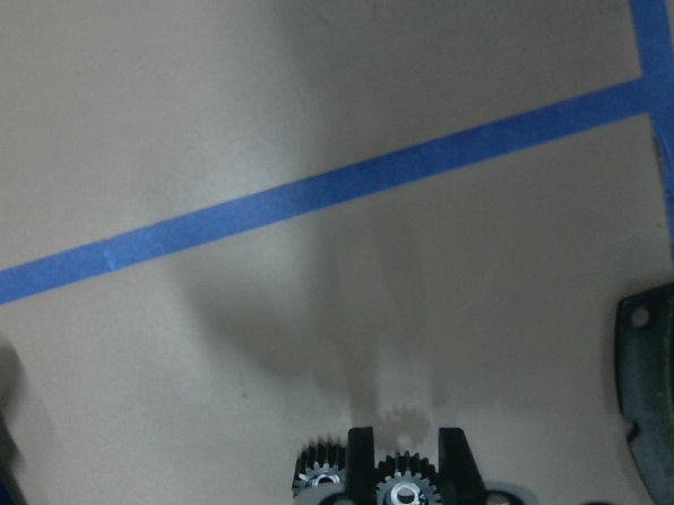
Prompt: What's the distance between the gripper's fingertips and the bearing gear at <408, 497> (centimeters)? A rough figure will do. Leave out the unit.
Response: 1

